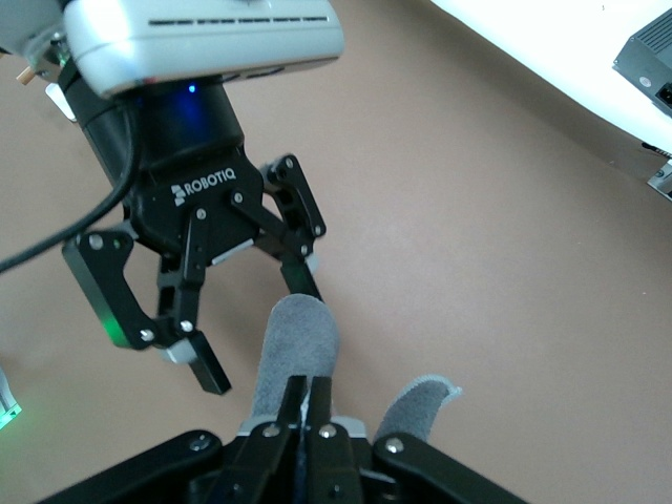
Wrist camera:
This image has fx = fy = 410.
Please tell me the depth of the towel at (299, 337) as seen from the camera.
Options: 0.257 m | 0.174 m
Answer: 0.174 m
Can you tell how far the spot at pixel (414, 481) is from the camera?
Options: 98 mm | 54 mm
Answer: 98 mm
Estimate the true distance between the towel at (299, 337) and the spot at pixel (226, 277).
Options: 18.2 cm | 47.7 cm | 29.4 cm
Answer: 47.7 cm
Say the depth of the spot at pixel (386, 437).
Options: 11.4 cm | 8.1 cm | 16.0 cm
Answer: 11.4 cm
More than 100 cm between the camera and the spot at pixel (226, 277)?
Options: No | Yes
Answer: No
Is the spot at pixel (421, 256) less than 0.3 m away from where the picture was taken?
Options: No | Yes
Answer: No
